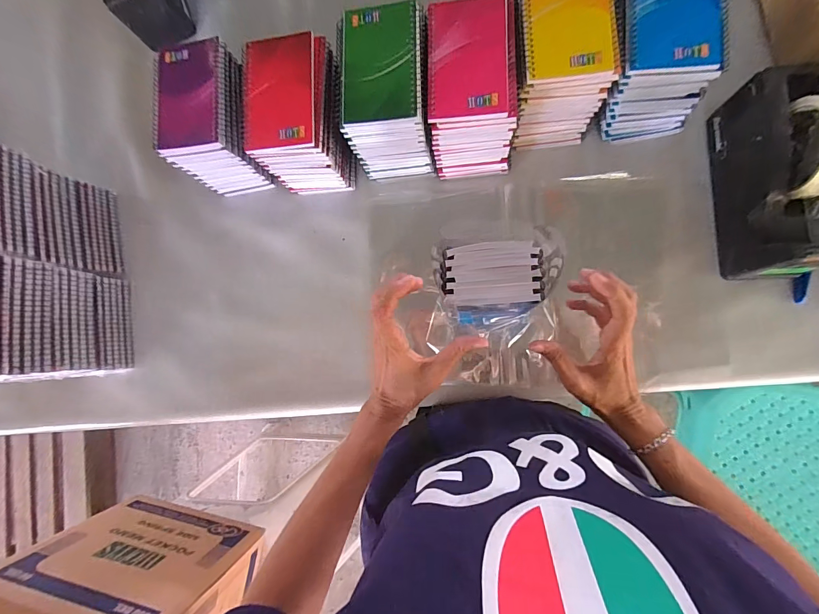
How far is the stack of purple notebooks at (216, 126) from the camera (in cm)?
48.9
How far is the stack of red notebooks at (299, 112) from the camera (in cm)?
47.3
